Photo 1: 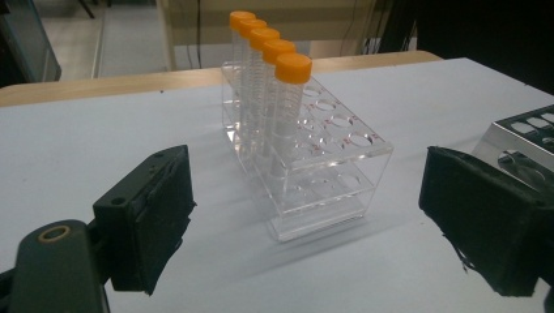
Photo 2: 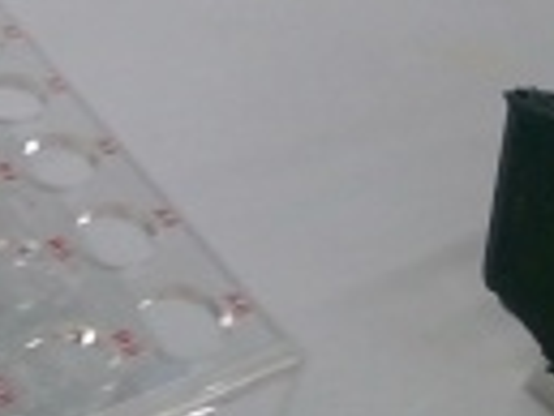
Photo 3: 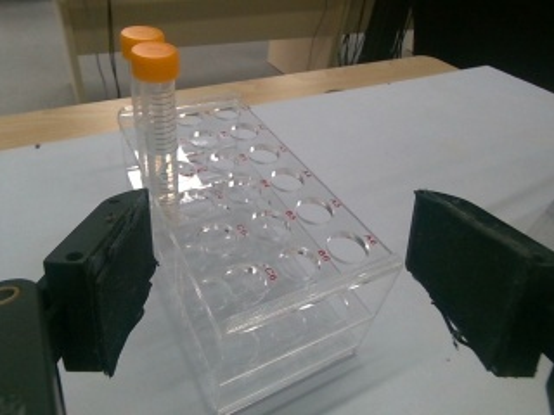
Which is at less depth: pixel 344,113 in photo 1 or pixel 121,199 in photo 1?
Pixel 121,199 in photo 1

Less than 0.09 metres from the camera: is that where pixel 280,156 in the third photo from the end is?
Nope

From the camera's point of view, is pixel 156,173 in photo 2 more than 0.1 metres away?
Yep

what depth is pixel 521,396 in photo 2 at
0.278 metres

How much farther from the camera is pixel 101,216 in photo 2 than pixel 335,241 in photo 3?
0.026 metres

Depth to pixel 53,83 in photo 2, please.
0.216 metres

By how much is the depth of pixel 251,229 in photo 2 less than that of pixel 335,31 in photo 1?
1.388 metres

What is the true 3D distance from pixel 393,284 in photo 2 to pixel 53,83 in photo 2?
0.130 metres

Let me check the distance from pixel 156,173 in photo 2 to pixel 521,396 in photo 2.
0.125 metres

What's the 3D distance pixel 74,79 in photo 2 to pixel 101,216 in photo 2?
0.160 metres

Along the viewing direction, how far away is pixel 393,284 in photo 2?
0.298 metres

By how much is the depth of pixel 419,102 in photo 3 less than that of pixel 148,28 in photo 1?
2.193 metres

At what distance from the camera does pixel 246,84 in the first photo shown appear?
0.237 metres

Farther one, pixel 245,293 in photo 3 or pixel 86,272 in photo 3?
Pixel 245,293 in photo 3

